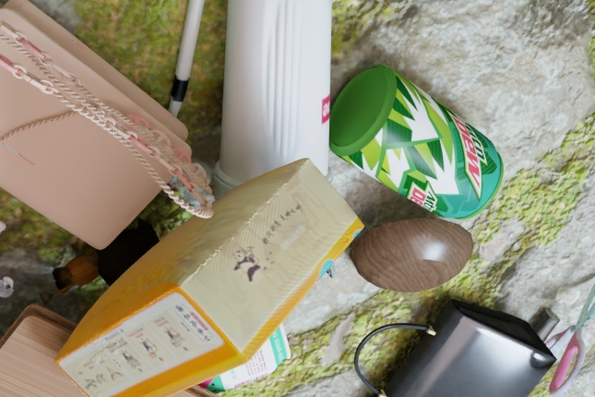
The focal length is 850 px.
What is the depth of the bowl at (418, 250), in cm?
78.8
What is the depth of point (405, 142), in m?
0.679
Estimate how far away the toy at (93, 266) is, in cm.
67.5
